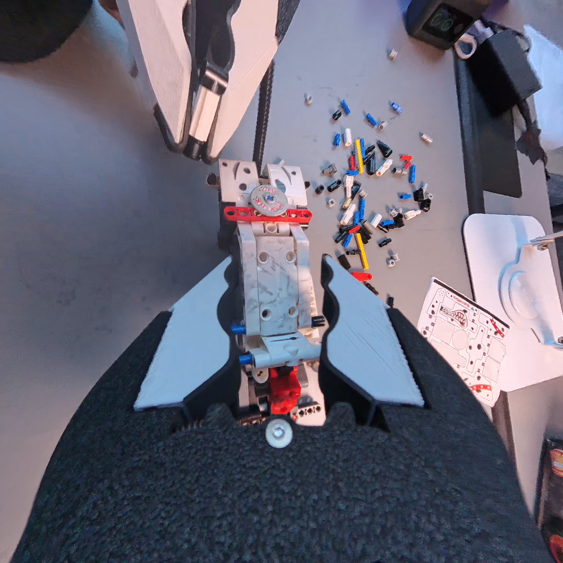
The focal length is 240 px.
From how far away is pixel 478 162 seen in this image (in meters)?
0.331

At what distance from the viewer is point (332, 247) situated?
0.809 ft

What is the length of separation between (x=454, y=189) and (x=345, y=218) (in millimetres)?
180

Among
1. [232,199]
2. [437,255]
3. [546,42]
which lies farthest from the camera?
[546,42]

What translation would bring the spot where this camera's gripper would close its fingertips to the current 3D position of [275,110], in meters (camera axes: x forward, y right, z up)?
(0.093, -0.007, 0.164)

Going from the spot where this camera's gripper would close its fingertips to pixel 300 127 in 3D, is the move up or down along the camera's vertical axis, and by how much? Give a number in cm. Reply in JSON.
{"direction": "up", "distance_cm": 15.0}

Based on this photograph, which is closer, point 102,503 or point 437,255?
point 102,503

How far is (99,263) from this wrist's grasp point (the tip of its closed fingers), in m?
0.145

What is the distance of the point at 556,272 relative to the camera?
1.128 ft

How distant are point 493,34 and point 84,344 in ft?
2.085

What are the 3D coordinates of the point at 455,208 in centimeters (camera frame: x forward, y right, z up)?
(30.7, 22.6, 9.5)

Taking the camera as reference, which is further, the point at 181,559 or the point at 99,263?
the point at 99,263

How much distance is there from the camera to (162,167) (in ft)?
0.677

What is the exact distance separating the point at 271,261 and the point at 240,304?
3.2 cm

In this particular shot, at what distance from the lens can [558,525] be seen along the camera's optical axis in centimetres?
26.0

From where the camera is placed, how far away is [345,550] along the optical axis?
3.8 cm

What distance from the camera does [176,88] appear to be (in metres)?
0.083

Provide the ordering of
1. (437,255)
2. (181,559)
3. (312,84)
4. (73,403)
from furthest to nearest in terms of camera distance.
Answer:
1. (437,255)
2. (312,84)
3. (73,403)
4. (181,559)

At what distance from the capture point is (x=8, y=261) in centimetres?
16.7

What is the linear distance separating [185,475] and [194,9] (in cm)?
13.9

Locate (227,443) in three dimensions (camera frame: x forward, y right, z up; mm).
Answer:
(50, -11, -34)

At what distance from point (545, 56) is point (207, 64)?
1.451 m

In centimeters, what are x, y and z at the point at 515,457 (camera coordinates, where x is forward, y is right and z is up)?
(28.1, 27.8, -20.9)

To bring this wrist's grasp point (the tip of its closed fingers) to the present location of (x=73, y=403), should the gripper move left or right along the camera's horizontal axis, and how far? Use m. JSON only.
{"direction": "left", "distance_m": 0.148}

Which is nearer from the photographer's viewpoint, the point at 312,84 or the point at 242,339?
the point at 242,339

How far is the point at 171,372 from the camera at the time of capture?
0.069 metres

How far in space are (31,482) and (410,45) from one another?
586mm
